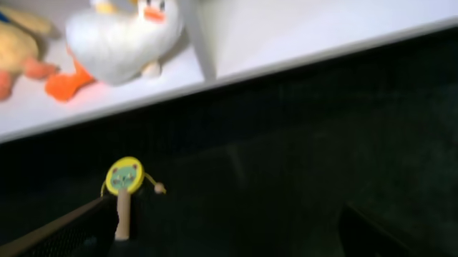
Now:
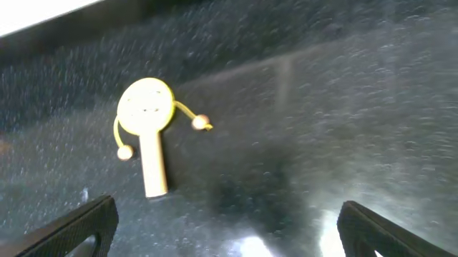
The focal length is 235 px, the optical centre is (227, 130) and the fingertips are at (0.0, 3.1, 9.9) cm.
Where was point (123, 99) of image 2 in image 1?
[110, 170]
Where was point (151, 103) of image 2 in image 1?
[128, 174]
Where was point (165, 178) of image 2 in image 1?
[129, 227]
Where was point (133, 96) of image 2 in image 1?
[117, 168]
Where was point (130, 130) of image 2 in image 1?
[112, 191]
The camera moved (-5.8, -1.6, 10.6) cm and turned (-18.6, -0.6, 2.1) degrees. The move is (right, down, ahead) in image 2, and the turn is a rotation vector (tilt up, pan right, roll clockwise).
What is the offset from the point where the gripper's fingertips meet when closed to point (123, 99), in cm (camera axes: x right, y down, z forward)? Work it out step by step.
Same point in image 1: (110, 170)
Lens distortion: small
Without the rotation = (110, 170) rotated by (18.6, 0.6, -2.1) degrees = (114, 97)
Parallax in x = 114 - 123 = -9 px, too small to triangulate
Depth: about 20.6 cm
Right of the camera = (x - centre x) * depth / focal length = (123 - 227) * 20.6 / 235 = -9.1 cm
Down from the camera = (y - centre y) * depth / focal length = (99 - 130) * 20.6 / 235 = -2.7 cm
Offset = (right, down, depth) - fingertips = (-9.1, -2.7, 20.6) - (0.0, 3.1, 9.9) = (-9.1, -5.8, 10.7) cm
Between the fingers? no
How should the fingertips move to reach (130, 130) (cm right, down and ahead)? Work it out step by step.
Same point in image 1: (112, 191)
Lens distortion: small, but the point shifts too little to triangulate reliably
Depth: about 19.9 cm
Right of the camera = (x - centre x) * depth / focal length = (130 - 227) * 19.9 / 235 = -8.2 cm
Down from the camera = (y - centre y) * depth / focal length = (130 - 130) * 19.9 / 235 = 0.0 cm
Offset = (right, down, depth) - fingertips = (-8.2, 0.0, 19.9) - (0.0, 3.1, 9.9) = (-8.2, -3.1, 10.0) cm
Between the fingers? no
